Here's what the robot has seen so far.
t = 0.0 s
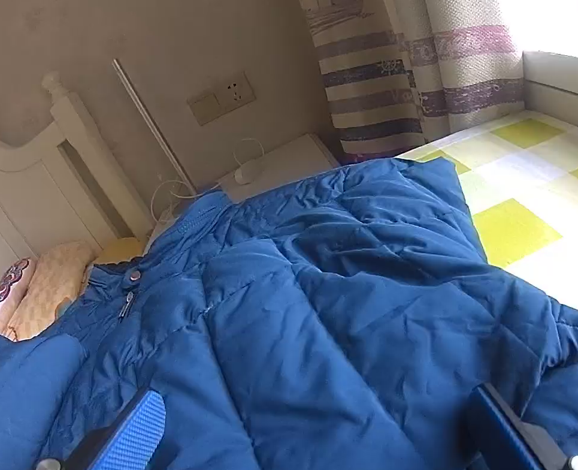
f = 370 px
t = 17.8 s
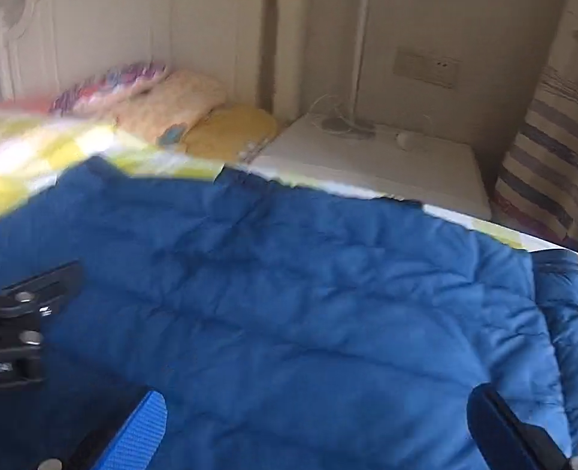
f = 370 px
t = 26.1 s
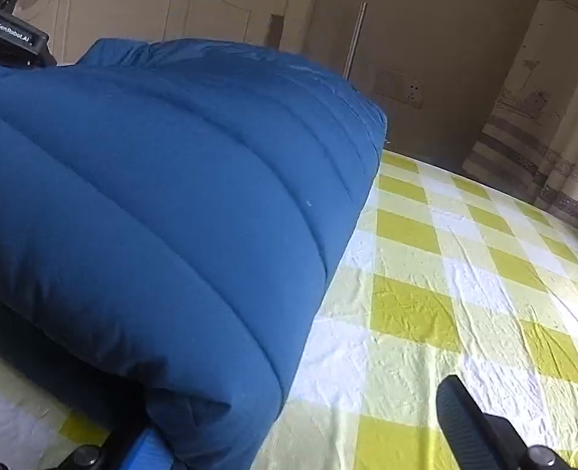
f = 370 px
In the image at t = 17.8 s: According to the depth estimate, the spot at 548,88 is 60.1 cm from the camera.
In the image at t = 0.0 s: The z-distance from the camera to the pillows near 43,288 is 85.3 cm.
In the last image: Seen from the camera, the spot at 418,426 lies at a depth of 13.6 cm.
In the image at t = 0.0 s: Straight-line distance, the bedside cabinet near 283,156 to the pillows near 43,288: 74.6 cm.
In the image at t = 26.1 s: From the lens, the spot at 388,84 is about 114.9 cm away.
